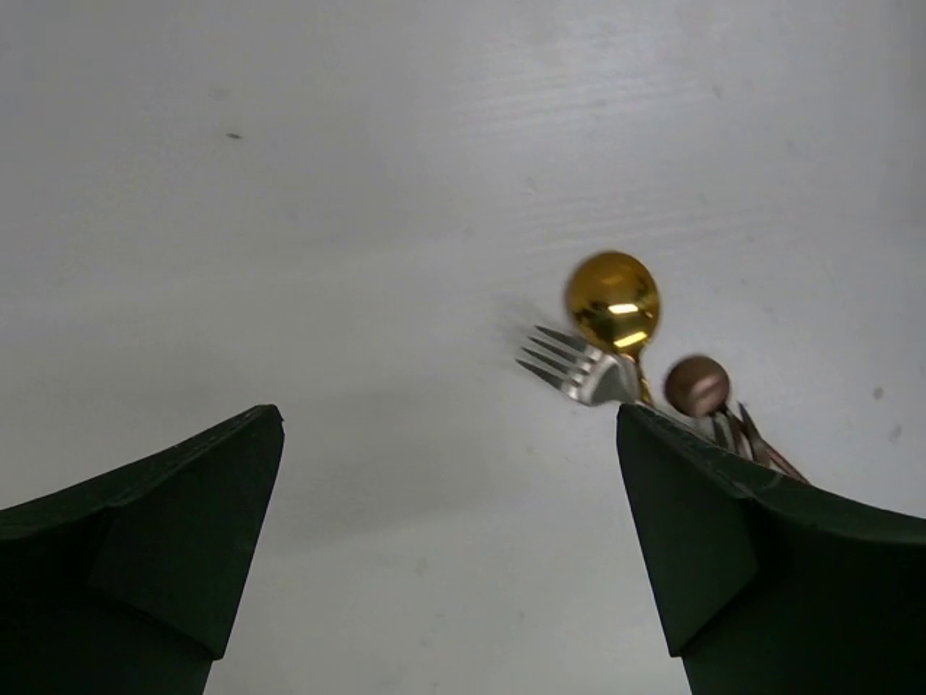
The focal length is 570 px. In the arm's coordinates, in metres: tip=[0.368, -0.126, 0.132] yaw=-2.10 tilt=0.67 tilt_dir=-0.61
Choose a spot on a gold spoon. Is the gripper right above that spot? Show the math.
Gold spoon: pixel (614, 300)
Where the gripper would land: (438, 335)
Offset right in the picture ≈ 0.077 m
Offset up in the picture ≈ 0.016 m
Picture right, in the arm's axes = (cos(yaw), sin(yaw)) = (cos(-2.10), sin(-2.10)) = (-0.505, -0.863)
Picture up, in the arm's axes = (-sin(yaw), cos(yaw)) = (0.863, -0.505)
Move = offset right · picture right + offset up · picture up = 0.077 · (-0.505, -0.863) + 0.016 · (0.863, -0.505) = (-0.025, -0.075) m
Goal = tip + move = (0.368, -0.126) + (-0.025, -0.075) = (0.343, -0.201) m
Length of the move = √((-0.025)² + (-0.075)²) = 0.079 m
Lined up (within 0.02 m)? 0.079 ≥ 0.02, so no
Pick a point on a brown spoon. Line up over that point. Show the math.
Brown spoon: pixel (699, 382)
Where the gripper would land: (438, 335)
Offset right in the picture ≈ 0.125 m
Offset up in the picture ≈ -0.025 m
Picture right, in the arm's axes = (cos(yaw), sin(yaw)) = (cos(-2.10), sin(-2.10)) = (-0.505, -0.863)
Picture up, in the arm's axes = (-sin(yaw), cos(yaw)) = (0.863, -0.505)
Move = offset right · picture right + offset up · picture up = 0.125 · (-0.505, -0.863) + (-0.025) · (0.863, -0.505) = (-0.085, -0.095) m
Goal = tip + move = (0.368, -0.126) + (-0.085, -0.095) = (0.283, -0.221) m
Length of the move = √((-0.085)² + (-0.095)²) = 0.127 m
Lined up before moving (within 0.02 m)? 0.127 ≥ 0.02, so no
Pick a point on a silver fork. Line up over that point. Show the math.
Silver fork: pixel (579, 368)
Where the gripper would land: (438, 335)
Offset right in the picture ≈ 0.066 m
Offset up in the picture ≈ -0.017 m
Picture right, in the arm's axes = (cos(yaw), sin(yaw)) = (cos(-2.10), sin(-2.10)) = (-0.505, -0.863)
Picture up, in the arm's axes = (-sin(yaw), cos(yaw)) = (0.863, -0.505)
Move = offset right · picture right + offset up · picture up = 0.066 · (-0.505, -0.863) + (-0.017) · (0.863, -0.505) = (-0.048, -0.048) m
Goal = tip + move = (0.368, -0.126) + (-0.048, -0.048) = (0.320, -0.174) m
Length of the move = √((-0.048)² + (-0.048)²) = 0.068 m
Lined up before moving (within 0.02 m)? 0.068 ≥ 0.02, so no
